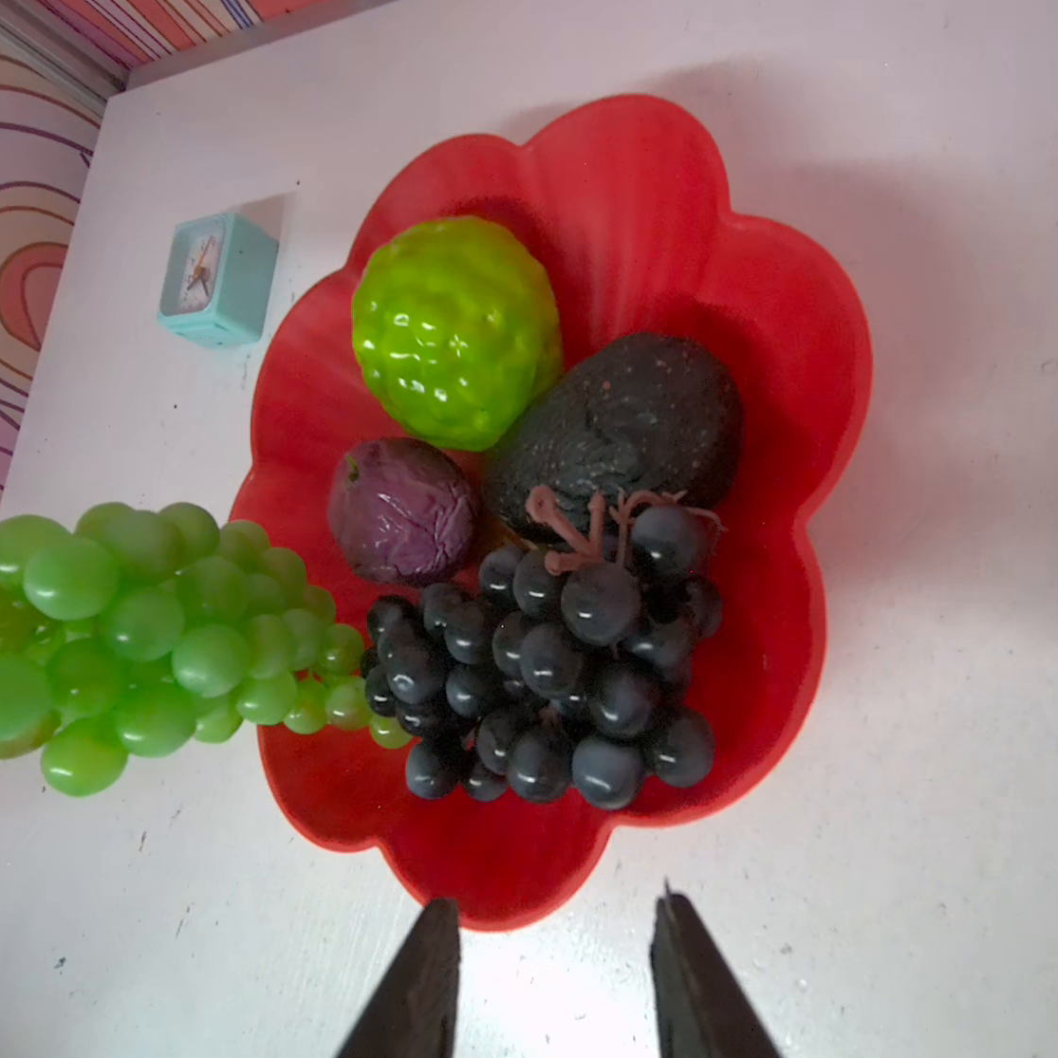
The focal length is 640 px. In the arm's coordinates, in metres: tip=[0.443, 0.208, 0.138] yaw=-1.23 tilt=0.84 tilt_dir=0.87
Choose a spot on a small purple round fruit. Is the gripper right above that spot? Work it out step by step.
Small purple round fruit: at (403, 511)
Spot straight below the gripper: (759, 828)
Error right in the picture ~ -0.111 m
Error up in the picture ~ 0.099 m
Picture right, in the arm's axes = (cos(yaw), sin(yaw)) = (cos(-1.23), sin(-1.23)) = (0.334, -0.942)
Picture up, in the arm's axes = (-sin(yaw), cos(yaw)) = (0.942, 0.334)
Move = error right * picture right + error up * picture up = -0.111 * (0.334, -0.942) + 0.099 * (0.942, 0.334) = (0.056, 0.138) m
New position = tip + move = (0.443, 0.208) + (0.056, 0.138) = (0.499, 0.346) m
Distance to move = sqrt(0.056**2 + 0.138**2) = 0.149 m
Lined up (within 0.02 m)? 0.149 >= 0.02, so no
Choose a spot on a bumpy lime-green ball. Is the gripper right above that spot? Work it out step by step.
Bumpy lime-green ball: at (456, 328)
Spot straight below the gripper: (759, 828)
Error right in the picture ~ -0.076 m
Error up in the picture ~ 0.148 m
Picture right, in the arm's axes = (cos(yaw), sin(yaw)) = (cos(-1.23), sin(-1.23)) = (0.334, -0.942)
Picture up, in the arm's axes = (-sin(yaw), cos(yaw)) = (0.942, 0.334)
Move = error right * picture right + error up * picture up = -0.076 * (0.334, -0.942) + 0.148 * (0.942, 0.334) = (0.114, 0.121) m
New position = tip + move = (0.443, 0.208) + (0.114, 0.121) = (0.557, 0.329) m
Distance to move = sqrt(0.114**2 + 0.121**2) = 0.166 m
Lined up (within 0.02 m)? 0.166 >= 0.02, so no
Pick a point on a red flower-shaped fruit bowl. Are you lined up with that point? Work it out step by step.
Red flower-shaped fruit bowl: at (792, 396)
Spot straight below the gripper: (759, 828)
Error right in the picture ~ 0.025 m
Error up in the picture ~ 0.114 m
Picture right, in the arm's axes = (cos(yaw), sin(yaw)) = (cos(-1.23), sin(-1.23)) = (0.334, -0.942)
Picture up, in the arm's axes = (-sin(yaw), cos(yaw)) = (0.942, 0.334)
Move = error right * picture right + error up * picture up = 0.025 * (0.334, -0.942) + 0.114 * (0.942, 0.334) = (0.116, 0.015) m
New position = tip + move = (0.443, 0.208) + (0.116, 0.015) = (0.559, 0.223) m
Distance to move = sqrt(0.116**2 + 0.015**2) = 0.117 m
Lined up (within 0.02 m)? 0.117 >= 0.02, so no
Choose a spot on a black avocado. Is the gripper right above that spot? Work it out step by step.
Black avocado: at (617, 422)
Spot straight below the gripper: (759, 828)
Error right in the picture ~ -0.024 m
Error up in the picture ~ 0.110 m
Picture right, in the arm's axes = (cos(yaw), sin(yaw)) = (cos(-1.23), sin(-1.23)) = (0.334, -0.942)
Picture up, in the arm's axes = (-sin(yaw), cos(yaw)) = (0.942, 0.334)
Move = error right * picture right + error up * picture up = -0.024 * (0.334, -0.942) + 0.110 * (0.942, 0.334) = (0.096, 0.059) m
New position = tip + move = (0.443, 0.208) + (0.096, 0.059) = (0.539, 0.267) m
Distance to move = sqrt(0.096**2 + 0.059**2) = 0.113 m
Lined up (within 0.02 m)? 0.113 >= 0.02, so no
